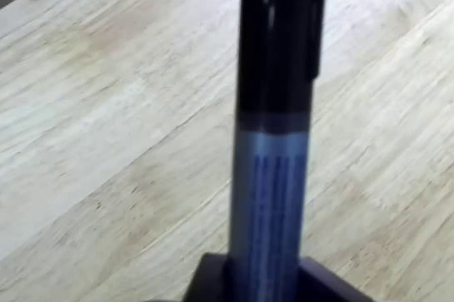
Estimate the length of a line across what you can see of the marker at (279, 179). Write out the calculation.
Real size ≈ 1.8 cm
Opposite edges: (232, 176), (306, 182)
Size in pixels = √((306 − 232)² + (182 − 176)²) = 74 px
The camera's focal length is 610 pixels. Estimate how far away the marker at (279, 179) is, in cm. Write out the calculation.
Depth = focal length × real size / size in pixels = 610 × 1.8 / 74 = 14.8 cm
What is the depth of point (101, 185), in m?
0.41
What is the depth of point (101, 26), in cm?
43.3
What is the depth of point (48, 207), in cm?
40.4
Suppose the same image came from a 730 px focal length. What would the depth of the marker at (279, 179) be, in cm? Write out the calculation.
Depth = focal length × real size / size in pixels = 730 × 1.8 / 74 = 17.8 cm
